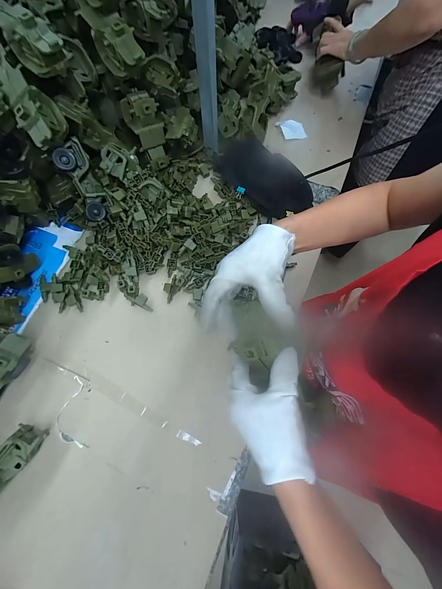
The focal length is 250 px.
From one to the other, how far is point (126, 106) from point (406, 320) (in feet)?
2.189

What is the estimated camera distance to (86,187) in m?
0.569

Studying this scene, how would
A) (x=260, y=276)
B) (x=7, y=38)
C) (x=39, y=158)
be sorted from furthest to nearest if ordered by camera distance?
(x=39, y=158) > (x=7, y=38) > (x=260, y=276)

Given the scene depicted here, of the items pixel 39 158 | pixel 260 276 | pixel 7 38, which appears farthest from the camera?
pixel 39 158

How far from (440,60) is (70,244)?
3.152ft

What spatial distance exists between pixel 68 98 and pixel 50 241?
319 millimetres

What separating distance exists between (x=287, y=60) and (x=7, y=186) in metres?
0.882

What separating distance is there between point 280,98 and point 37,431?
39.92 inches

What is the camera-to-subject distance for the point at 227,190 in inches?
25.38

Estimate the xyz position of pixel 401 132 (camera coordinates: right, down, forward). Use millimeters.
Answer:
(482, -433, 655)

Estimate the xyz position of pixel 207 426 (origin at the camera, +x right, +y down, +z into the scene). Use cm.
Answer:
(-2.8, 27.5, 51.0)

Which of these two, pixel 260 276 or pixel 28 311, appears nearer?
pixel 260 276

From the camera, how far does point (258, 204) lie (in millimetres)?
616

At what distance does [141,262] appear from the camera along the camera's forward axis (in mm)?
582

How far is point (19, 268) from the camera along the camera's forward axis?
1.747 ft

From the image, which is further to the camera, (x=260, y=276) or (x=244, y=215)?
(x=244, y=215)

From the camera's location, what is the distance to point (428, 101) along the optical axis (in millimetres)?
588

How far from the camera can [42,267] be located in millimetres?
599

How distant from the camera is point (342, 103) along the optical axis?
0.762m

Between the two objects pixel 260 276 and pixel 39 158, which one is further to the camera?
pixel 39 158

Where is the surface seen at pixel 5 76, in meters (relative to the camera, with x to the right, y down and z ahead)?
(-0.400, -0.406, 0.457)

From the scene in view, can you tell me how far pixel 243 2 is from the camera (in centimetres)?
80.1

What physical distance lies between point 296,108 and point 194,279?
62.9 cm
